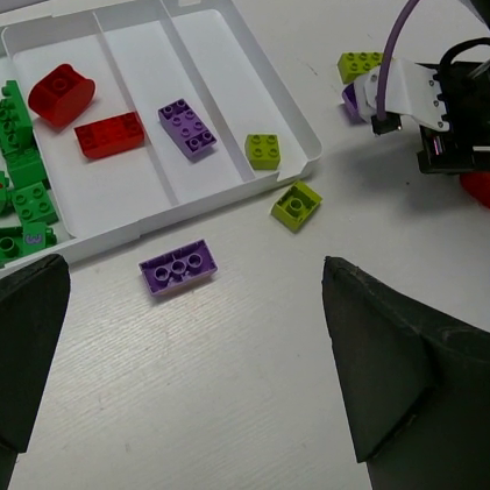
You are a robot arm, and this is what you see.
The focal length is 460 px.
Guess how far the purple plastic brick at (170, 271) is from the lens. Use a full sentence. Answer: The camera depth at the purple plastic brick at (170, 271) is 41.4cm.
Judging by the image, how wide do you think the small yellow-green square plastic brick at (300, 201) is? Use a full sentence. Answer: The breadth of the small yellow-green square plastic brick at (300, 201) is about 4.5cm.
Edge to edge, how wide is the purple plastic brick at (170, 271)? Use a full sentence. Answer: The width across the purple plastic brick at (170, 271) works out to 3.3cm.
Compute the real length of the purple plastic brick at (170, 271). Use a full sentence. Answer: Measured end to end, the purple plastic brick at (170, 271) is approximately 6.3cm.
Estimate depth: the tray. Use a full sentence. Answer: The tray has a depth from the camera of 53.4cm.
